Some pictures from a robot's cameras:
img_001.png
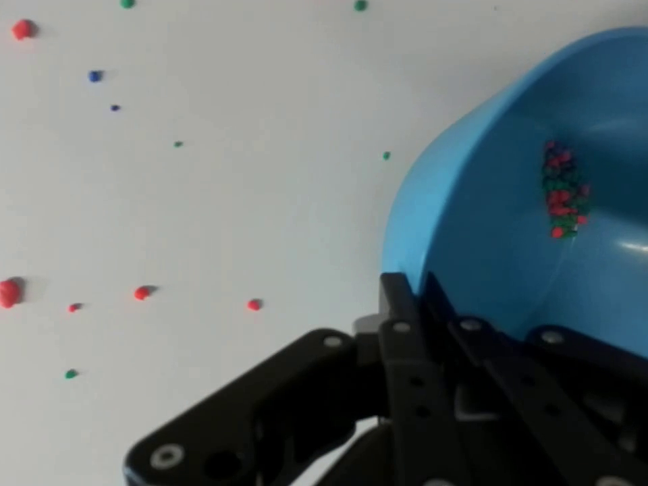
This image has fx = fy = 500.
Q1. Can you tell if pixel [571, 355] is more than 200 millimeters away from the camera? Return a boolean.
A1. False

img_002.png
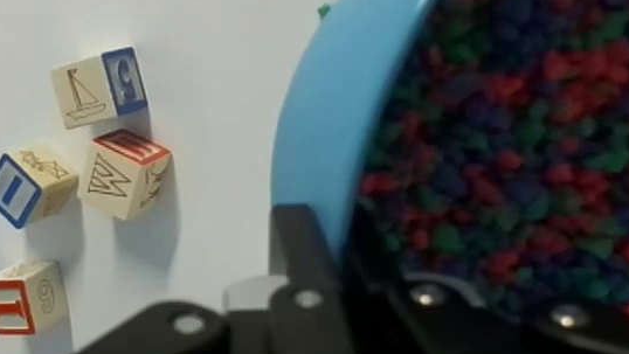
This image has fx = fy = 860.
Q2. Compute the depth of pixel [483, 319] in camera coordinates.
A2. About 130 millimeters.

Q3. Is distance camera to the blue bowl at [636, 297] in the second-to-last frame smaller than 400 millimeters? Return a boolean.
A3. True

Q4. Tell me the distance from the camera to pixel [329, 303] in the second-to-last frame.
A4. About 249 millimeters.

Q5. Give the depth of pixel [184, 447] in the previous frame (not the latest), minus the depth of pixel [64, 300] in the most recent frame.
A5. -373 millimeters.

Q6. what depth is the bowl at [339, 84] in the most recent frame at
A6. About 168 millimeters.

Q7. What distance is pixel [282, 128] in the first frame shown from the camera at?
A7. About 218 millimeters.

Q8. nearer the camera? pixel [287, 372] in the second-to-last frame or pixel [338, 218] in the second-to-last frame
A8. Pixel [287, 372] in the second-to-last frame.

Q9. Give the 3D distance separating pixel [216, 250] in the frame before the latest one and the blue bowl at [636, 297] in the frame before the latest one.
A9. About 192 millimeters.

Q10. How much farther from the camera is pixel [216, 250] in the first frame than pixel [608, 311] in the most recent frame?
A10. 95 millimeters.

